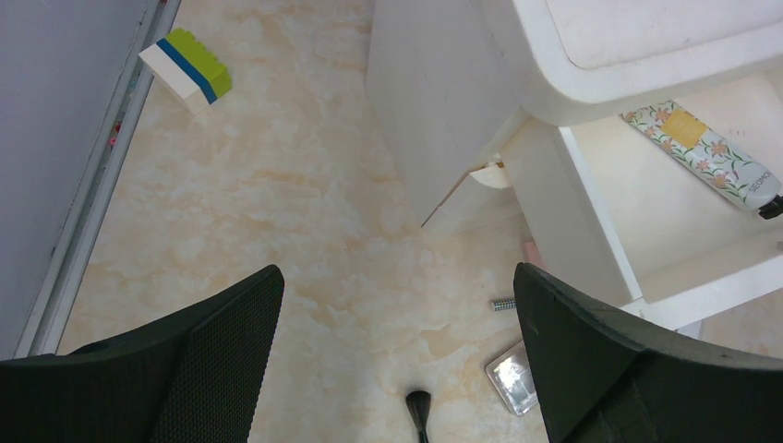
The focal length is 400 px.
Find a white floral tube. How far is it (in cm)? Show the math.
Pixel: (705, 152)
Opposite edges: (694, 173), (722, 136)
Size in pixels = sqrt((722 - 694)^2 + (173 - 136)^2) = 46 px
True size ≈ 3.0 cm
Depth = focal length * true size / size in pixels = 400 * 3.0 / 46 = 26.1 cm
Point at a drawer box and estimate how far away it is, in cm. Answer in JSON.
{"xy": [648, 242], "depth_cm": 24.9}
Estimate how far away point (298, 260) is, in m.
0.376
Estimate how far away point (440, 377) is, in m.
0.367
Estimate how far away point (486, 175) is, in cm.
25.7
